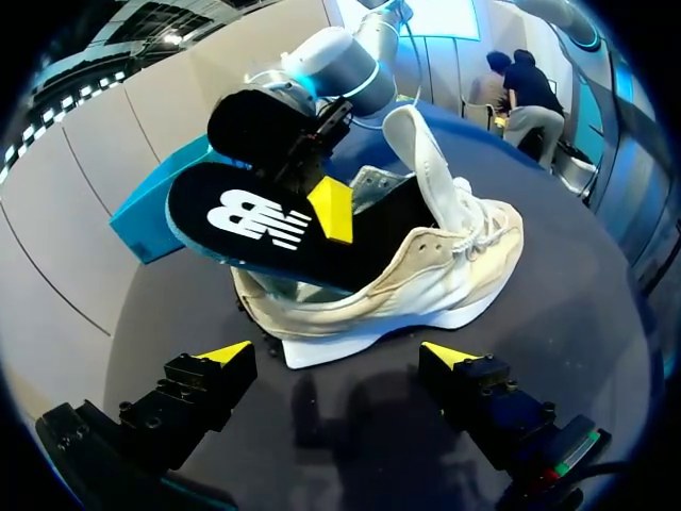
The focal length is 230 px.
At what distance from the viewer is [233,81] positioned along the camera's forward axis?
5.166ft

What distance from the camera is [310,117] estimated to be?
16.4 cm

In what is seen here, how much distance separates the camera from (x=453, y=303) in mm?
160

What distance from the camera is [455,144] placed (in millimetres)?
417

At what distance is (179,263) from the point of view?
34.2 centimetres

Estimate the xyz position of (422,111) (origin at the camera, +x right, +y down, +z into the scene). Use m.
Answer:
(0.296, -0.524, 0.622)

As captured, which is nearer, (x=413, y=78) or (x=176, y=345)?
(x=176, y=345)

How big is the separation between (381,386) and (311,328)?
3.29 inches

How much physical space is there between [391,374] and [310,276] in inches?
4.88

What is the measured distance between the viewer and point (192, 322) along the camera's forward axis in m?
0.25

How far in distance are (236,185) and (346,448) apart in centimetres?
20.1

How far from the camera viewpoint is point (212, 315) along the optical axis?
0.824ft

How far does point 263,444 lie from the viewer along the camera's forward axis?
0.474 ft

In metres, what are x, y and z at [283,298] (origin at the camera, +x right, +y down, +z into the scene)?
(-0.035, 0.024, 0.141)

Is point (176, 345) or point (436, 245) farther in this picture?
point (176, 345)

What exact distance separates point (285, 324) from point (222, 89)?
2635mm

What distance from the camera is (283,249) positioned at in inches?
4.04

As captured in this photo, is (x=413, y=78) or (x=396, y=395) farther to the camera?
(x=413, y=78)

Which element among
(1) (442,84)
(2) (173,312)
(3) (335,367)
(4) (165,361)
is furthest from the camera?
(1) (442,84)

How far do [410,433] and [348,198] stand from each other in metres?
0.18

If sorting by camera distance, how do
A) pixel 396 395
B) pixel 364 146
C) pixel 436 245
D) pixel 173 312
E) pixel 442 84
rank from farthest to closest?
pixel 442 84 → pixel 364 146 → pixel 173 312 → pixel 396 395 → pixel 436 245

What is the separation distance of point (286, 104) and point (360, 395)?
0.817 feet

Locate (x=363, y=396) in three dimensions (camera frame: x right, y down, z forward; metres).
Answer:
(0.021, 0.114, 0.164)
